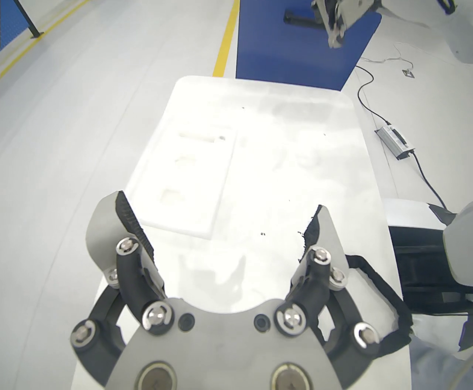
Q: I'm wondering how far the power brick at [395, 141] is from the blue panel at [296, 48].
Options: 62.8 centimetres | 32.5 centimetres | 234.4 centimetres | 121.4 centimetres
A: 121.4 centimetres
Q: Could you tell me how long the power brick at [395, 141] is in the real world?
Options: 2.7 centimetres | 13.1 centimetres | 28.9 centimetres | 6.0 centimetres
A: 28.9 centimetres
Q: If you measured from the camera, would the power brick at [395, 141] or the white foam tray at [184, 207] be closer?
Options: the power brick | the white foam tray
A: the white foam tray
